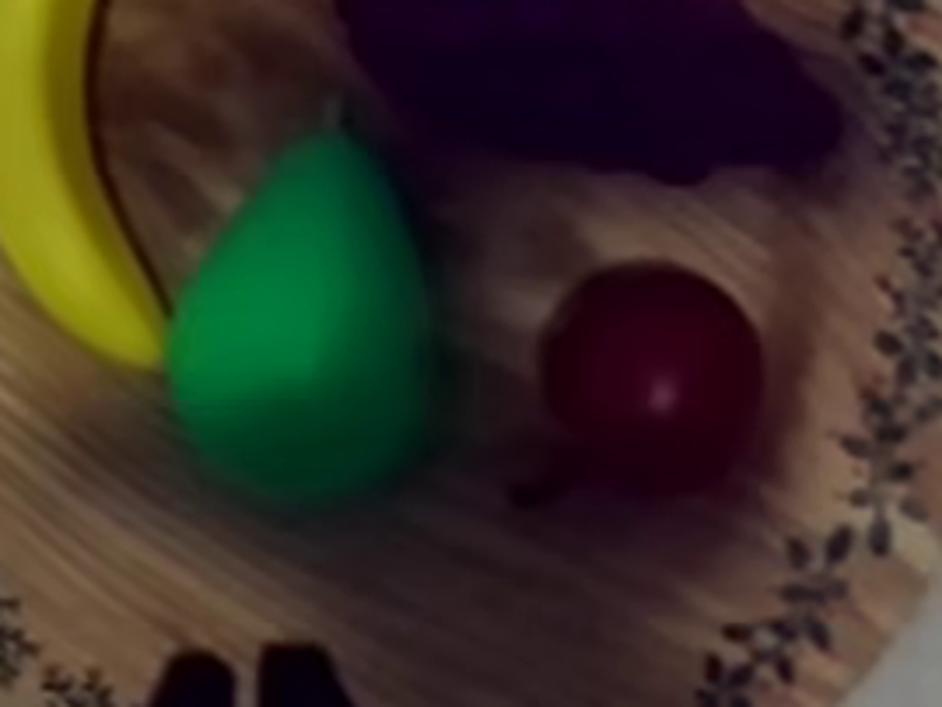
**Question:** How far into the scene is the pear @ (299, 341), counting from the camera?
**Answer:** approx. 277 mm

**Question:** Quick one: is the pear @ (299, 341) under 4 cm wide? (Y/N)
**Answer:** N

